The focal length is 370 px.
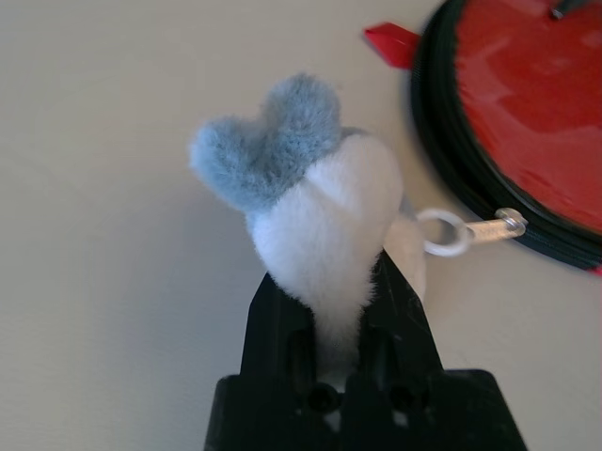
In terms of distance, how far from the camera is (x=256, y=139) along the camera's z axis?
3.54 inches

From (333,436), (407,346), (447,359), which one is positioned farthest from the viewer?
(447,359)

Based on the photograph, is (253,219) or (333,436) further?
(253,219)

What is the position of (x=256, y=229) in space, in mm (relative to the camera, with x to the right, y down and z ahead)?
(-11, 1, 92)

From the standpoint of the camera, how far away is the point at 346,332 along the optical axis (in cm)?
9.0

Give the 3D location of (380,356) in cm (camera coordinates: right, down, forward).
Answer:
(1.8, 2.9, 8.2)

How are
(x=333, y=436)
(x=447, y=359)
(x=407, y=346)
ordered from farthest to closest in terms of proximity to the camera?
(x=447, y=359) > (x=407, y=346) > (x=333, y=436)

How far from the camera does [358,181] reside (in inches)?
3.62

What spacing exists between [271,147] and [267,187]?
0.010 metres

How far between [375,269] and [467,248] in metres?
0.091

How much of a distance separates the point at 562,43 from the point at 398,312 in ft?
0.709

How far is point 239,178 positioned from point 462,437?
66mm

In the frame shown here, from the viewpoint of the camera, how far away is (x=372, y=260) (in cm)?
9.6

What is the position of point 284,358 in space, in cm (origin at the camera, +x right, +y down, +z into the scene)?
(-0.3, 2.6, 7.5)

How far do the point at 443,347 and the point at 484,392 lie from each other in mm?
100

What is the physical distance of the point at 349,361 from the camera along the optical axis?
91 millimetres

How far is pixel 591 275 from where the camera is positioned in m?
0.175

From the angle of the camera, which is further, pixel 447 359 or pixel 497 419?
pixel 447 359

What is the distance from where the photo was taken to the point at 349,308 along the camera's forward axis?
0.090 m

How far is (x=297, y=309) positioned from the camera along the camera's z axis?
8.7 centimetres

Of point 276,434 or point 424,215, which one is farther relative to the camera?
point 424,215

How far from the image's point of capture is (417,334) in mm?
80

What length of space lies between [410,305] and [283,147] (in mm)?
48
